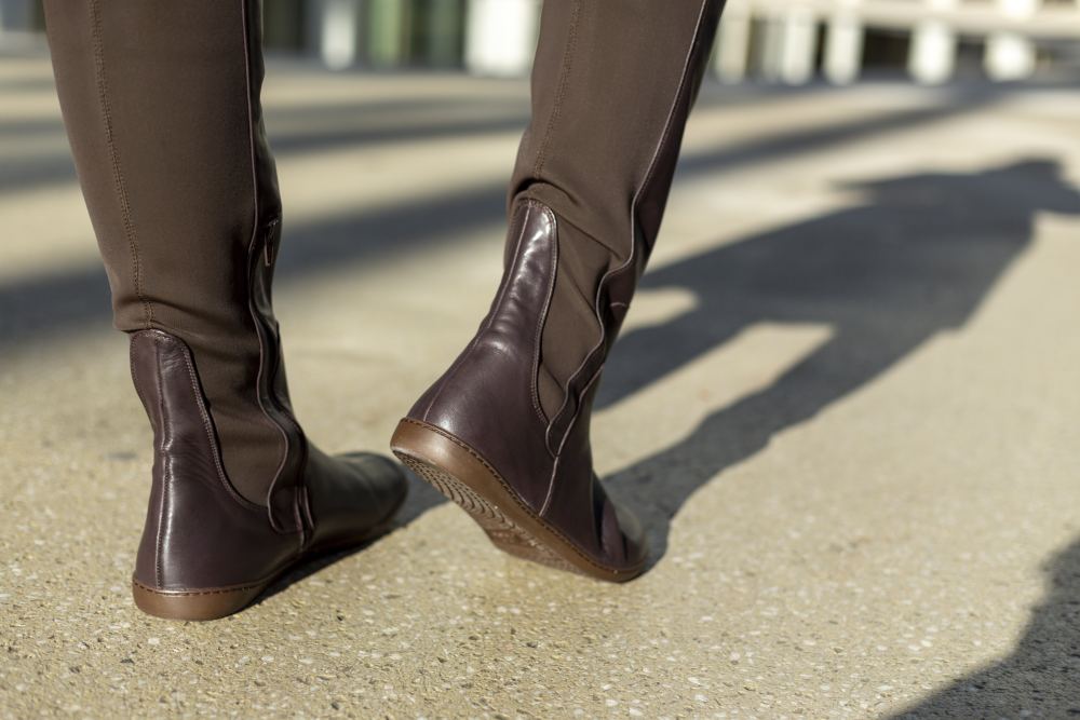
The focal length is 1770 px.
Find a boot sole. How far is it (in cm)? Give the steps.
Location: (233, 594)
Edges: (143, 611), (389, 529)
Span in the image = √((389 − 143)² + (611 − 529)²) = 259 px
Real span ≈ 17.0 cm
Distance from the camera = focal length × real span / span in the image = 1770 × 17.0 / 259 = 116.2 cm
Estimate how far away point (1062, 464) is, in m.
1.592
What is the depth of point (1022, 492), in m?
1.513
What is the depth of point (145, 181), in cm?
108.5
